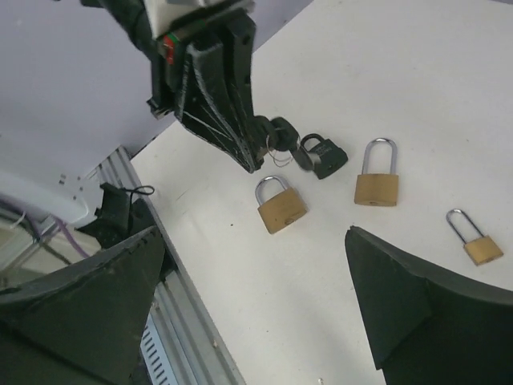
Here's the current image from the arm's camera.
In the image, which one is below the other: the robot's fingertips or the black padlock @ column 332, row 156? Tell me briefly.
In the image, the robot's fingertips are below the black padlock @ column 332, row 156.
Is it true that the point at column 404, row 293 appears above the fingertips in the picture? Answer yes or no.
No.
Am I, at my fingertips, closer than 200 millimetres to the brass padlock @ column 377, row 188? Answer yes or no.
No.
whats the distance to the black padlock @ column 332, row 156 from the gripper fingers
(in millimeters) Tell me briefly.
Looks like 367 millimetres.
